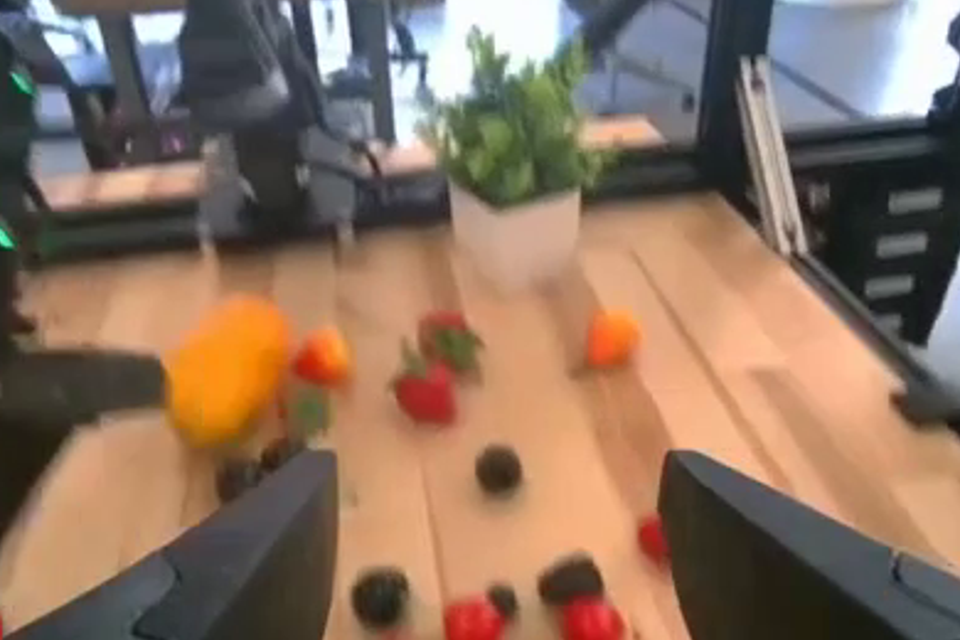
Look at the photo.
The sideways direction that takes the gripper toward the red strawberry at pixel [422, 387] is left.
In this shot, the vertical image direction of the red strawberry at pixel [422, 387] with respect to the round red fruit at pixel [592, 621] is up.
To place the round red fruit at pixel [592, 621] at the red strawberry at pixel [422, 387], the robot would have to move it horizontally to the left in the image.
